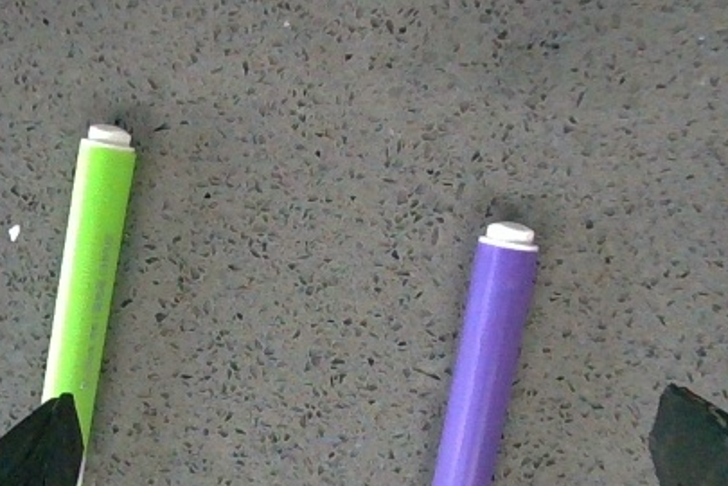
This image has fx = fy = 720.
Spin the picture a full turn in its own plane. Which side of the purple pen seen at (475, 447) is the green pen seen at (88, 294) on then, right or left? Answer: left
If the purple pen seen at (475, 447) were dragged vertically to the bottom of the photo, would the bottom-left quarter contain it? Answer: no
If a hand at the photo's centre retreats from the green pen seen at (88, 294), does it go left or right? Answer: right
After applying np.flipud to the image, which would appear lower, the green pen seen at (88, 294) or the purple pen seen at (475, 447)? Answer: the green pen
